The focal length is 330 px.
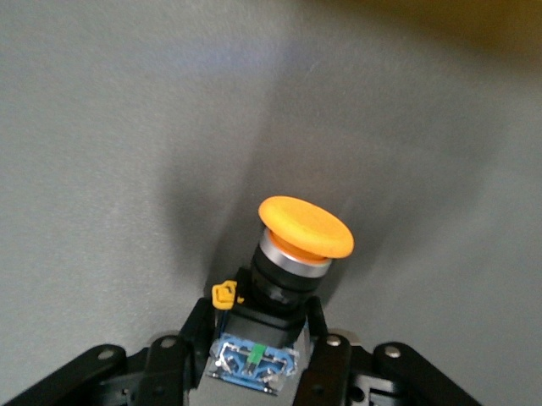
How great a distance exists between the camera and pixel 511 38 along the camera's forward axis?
5.19 inches

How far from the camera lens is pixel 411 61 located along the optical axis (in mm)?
132

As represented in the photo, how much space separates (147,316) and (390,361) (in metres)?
0.11

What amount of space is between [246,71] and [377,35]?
54 millimetres

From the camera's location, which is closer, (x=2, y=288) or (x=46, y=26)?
(x=46, y=26)

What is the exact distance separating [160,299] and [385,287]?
0.364ft

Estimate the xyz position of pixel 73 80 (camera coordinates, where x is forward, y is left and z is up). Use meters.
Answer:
(0.123, 0.076, 0.047)

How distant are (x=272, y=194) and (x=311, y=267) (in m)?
0.04

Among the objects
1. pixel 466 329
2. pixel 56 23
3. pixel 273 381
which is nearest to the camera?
pixel 56 23

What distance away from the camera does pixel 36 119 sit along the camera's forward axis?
0.414 ft

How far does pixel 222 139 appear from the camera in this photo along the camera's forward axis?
0.444 ft

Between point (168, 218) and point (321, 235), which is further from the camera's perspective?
point (168, 218)

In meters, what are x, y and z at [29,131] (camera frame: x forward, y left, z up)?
(0.127, 0.096, 0.029)

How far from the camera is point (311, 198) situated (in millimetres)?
147

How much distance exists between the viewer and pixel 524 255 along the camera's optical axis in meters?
0.17

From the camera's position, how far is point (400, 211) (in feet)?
0.50

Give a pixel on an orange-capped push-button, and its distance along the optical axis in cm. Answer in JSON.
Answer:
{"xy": [292, 249], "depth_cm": 12.4}

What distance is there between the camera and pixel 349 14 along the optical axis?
0.12 meters
